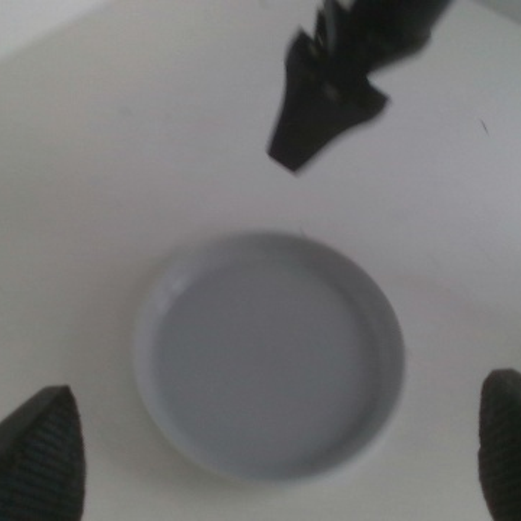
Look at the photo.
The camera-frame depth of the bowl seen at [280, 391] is 46.0 cm.
